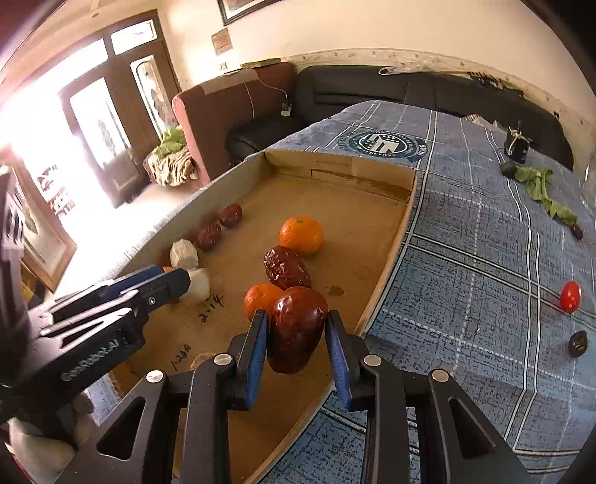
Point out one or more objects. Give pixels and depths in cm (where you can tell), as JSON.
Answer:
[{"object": "orange", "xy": [261, 300], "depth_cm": 14.4}, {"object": "red cherry tomato", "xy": [571, 296]}, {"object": "red date", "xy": [296, 328], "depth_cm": 10.6}, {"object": "small dark fruit", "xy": [509, 169]}]

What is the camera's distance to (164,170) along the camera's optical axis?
5.919ft

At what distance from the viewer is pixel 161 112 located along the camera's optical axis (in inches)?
90.73

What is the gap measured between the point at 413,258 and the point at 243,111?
5.043 feet

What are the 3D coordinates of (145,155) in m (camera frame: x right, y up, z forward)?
(-1.997, 1.371, 2.379)

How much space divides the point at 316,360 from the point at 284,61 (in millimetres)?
2072

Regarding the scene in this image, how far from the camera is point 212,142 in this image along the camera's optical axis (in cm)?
128.3

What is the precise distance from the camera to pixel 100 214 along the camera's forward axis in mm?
2172

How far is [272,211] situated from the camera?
24.6 centimetres

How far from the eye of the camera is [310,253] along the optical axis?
18.6cm

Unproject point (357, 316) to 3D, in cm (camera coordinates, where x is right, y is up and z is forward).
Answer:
(4.5, -4.2, 15.3)

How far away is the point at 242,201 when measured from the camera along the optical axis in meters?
0.271

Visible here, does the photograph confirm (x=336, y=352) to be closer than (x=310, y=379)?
Yes

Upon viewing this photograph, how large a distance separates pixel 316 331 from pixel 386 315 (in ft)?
0.228

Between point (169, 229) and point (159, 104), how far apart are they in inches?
132.19

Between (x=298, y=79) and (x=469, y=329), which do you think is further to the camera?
(x=298, y=79)

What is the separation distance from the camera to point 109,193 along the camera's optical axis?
215.9 centimetres

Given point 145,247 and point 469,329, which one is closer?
point 469,329
